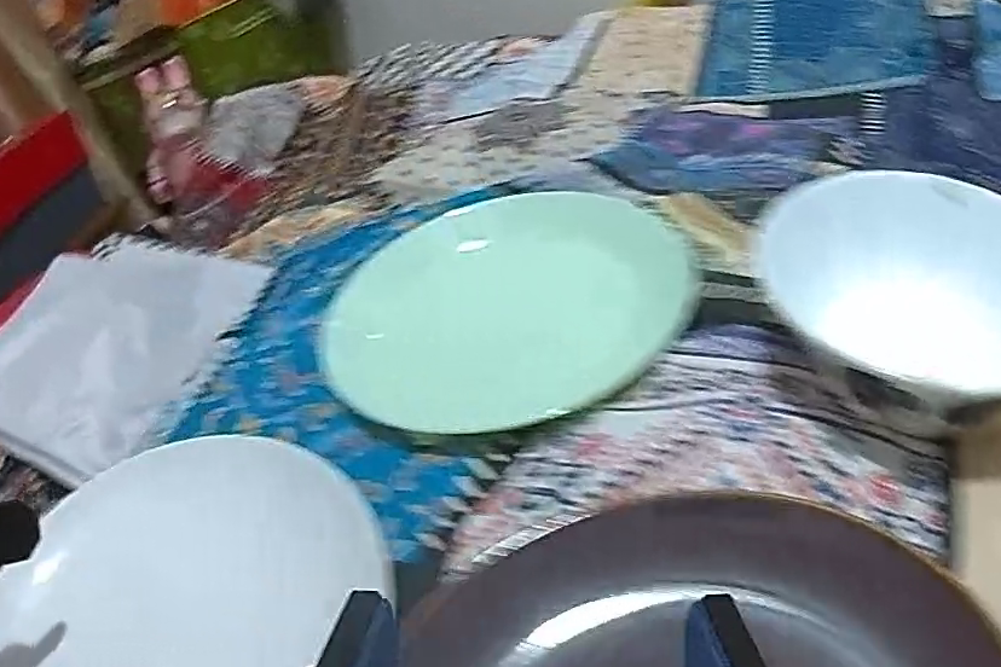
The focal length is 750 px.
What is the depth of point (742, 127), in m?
0.48
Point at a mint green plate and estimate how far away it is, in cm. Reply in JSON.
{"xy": [511, 311], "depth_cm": 37.2}
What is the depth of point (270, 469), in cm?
30.3
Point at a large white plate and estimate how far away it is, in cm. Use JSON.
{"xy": [196, 573], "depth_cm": 28.4}
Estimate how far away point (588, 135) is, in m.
0.60
